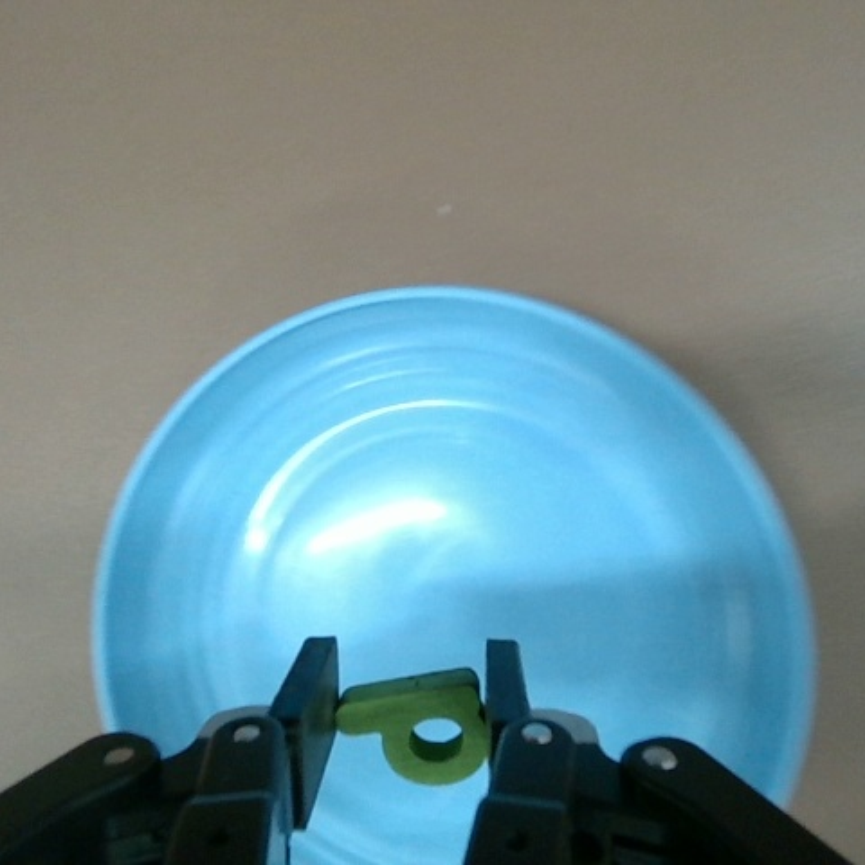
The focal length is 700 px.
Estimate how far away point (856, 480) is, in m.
0.199
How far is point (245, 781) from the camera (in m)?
0.101
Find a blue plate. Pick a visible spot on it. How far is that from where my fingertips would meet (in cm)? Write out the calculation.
Where the fingertips would meet: at (408, 704), depth: about 16.4 cm
Blue plate: at (420, 473), depth: about 20.8 cm
Forward = object depth - fingertip depth = 20.8 - 16.4 = 4.4 cm
Right of the fingertips: about 0.1 cm
Down from the fingertips: about -5.3 cm
Straight-line distance = sqrt(forward^2 + right^2 + down^2) = sqrt(4.4^2 + 0.1^2 + (-5.3)^2) = 6.9 cm
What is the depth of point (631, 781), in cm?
10.7
